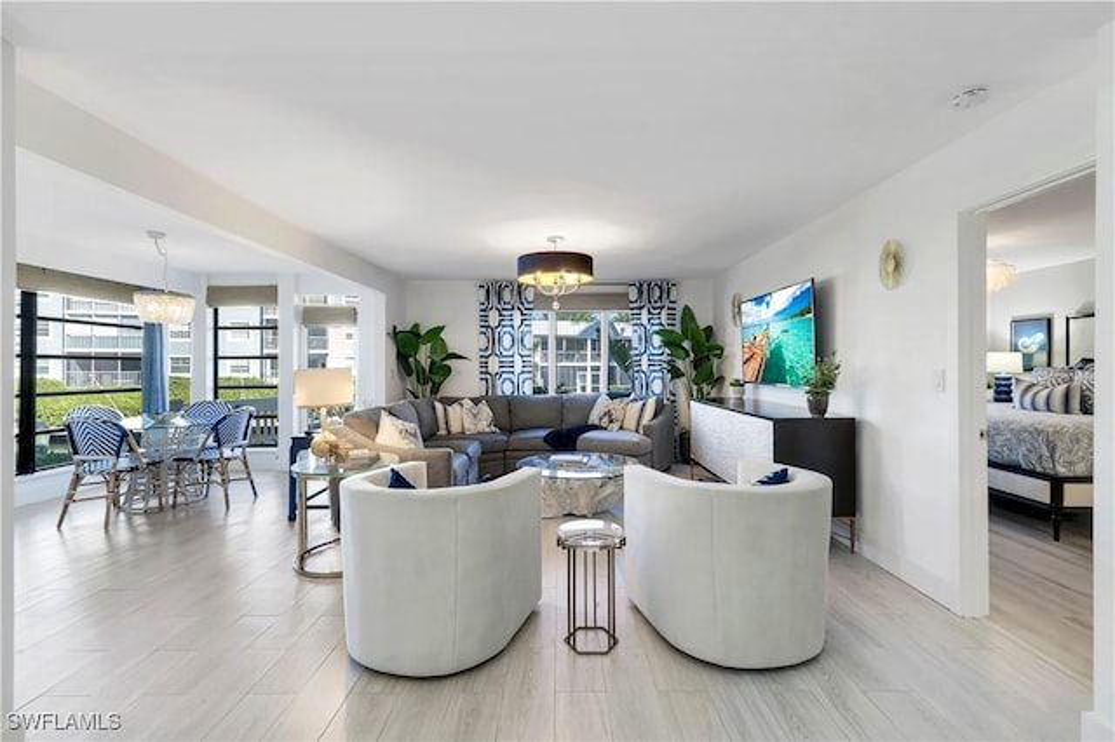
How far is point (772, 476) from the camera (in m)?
2.451
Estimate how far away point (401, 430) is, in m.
4.609
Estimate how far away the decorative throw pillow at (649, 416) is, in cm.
635.5
